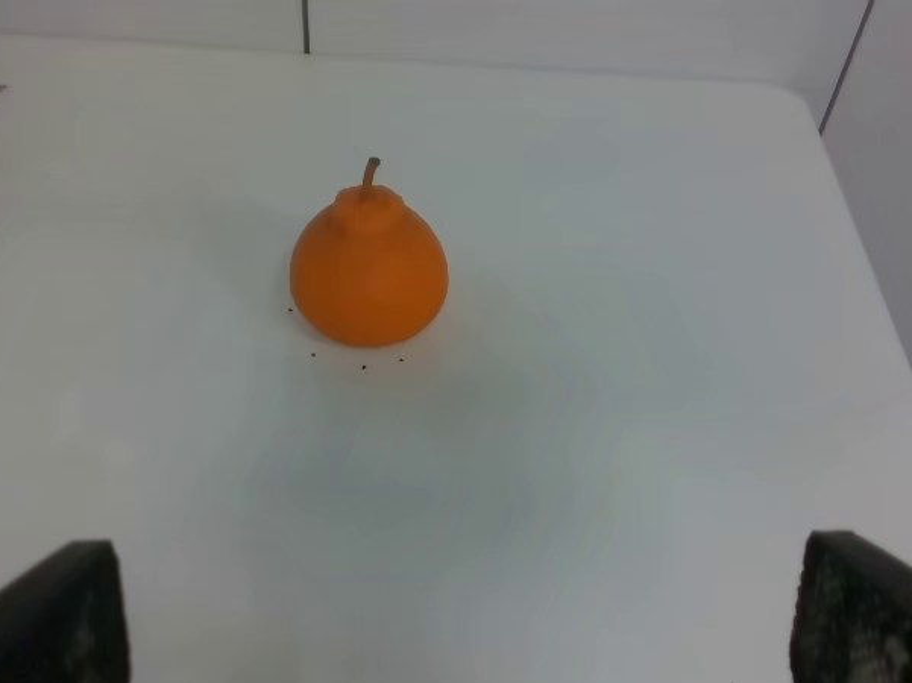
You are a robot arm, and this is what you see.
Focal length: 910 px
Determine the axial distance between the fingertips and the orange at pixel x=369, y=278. 31.4 cm
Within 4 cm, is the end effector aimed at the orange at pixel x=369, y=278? No
